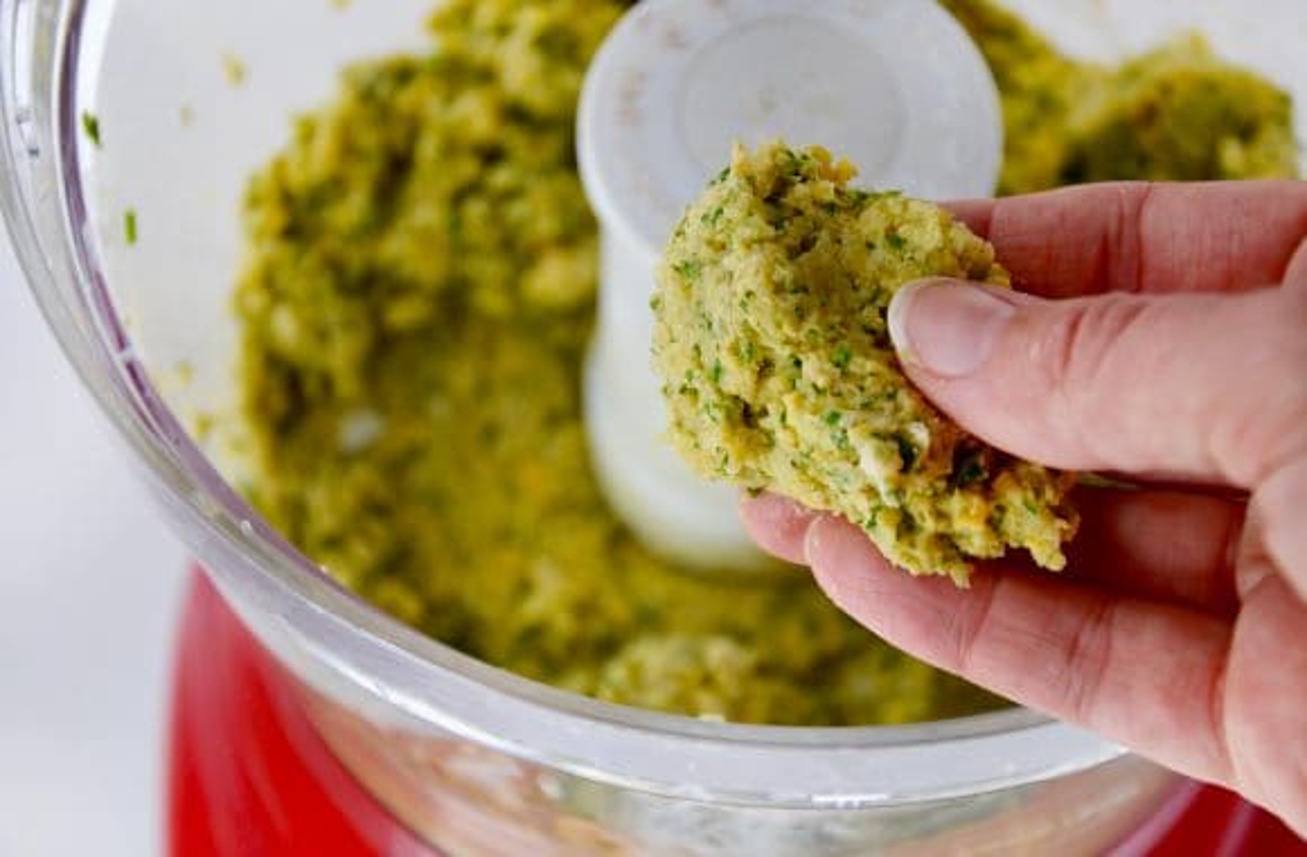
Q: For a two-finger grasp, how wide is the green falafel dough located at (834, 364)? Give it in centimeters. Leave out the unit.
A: 4.2
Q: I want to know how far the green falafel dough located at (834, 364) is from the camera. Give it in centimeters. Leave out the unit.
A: 28.4
